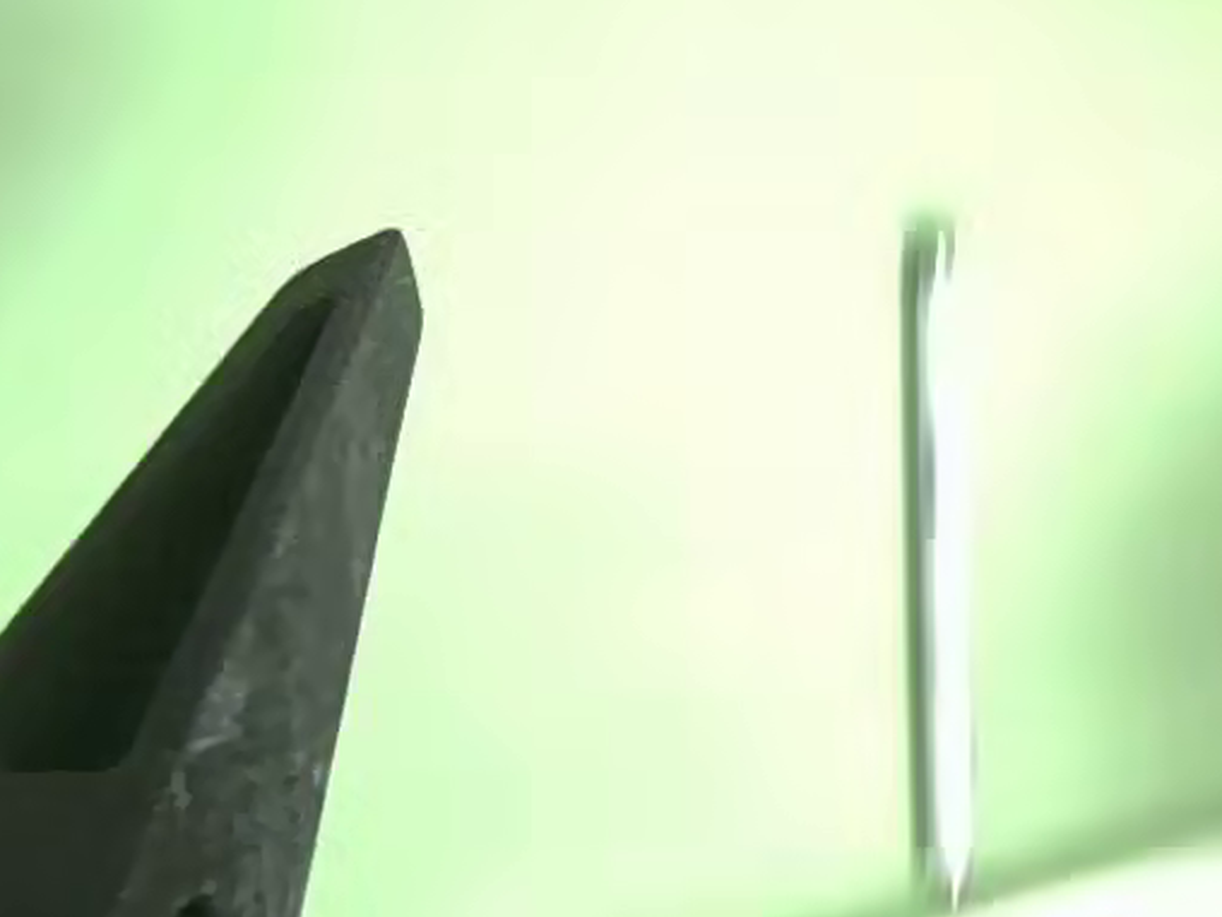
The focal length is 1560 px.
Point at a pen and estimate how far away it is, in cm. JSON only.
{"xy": [936, 571], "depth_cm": 33.8}
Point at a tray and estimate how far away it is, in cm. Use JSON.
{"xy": [22, 66], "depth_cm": 28.0}
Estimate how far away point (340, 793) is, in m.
0.296
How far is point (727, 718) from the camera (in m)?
0.324
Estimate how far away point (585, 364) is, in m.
0.315
